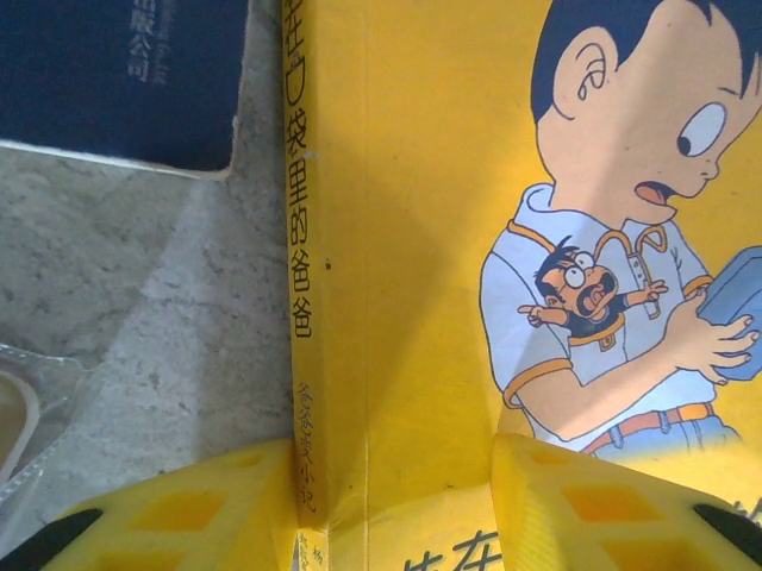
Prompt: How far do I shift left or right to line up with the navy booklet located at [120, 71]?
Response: left by 34 millimeters

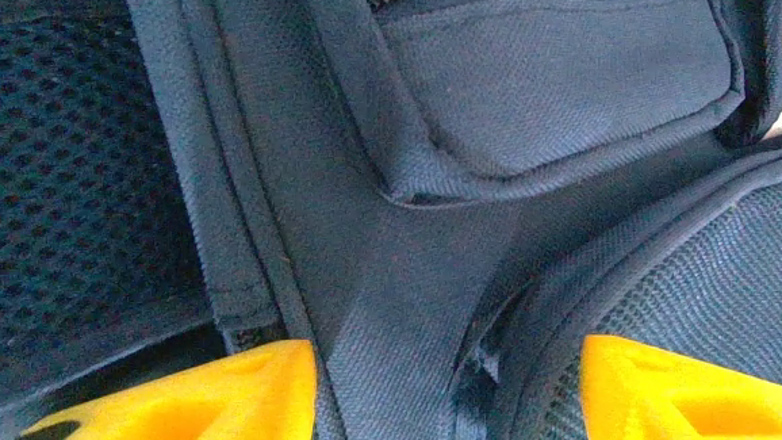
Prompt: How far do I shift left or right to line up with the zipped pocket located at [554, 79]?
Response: right by 21 millimeters

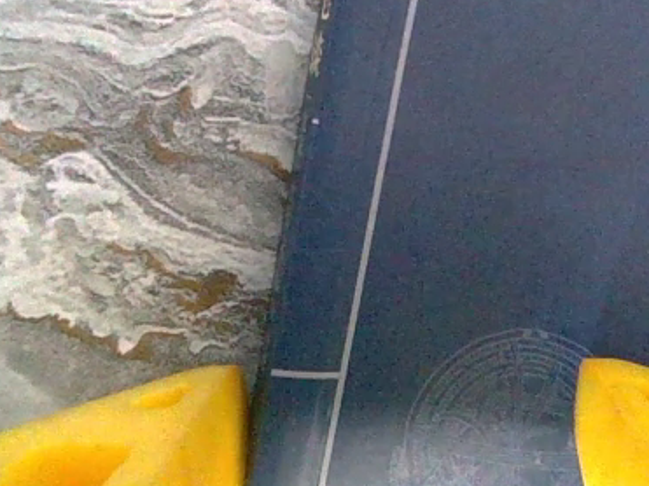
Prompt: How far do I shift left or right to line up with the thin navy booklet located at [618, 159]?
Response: right by 28 millimeters

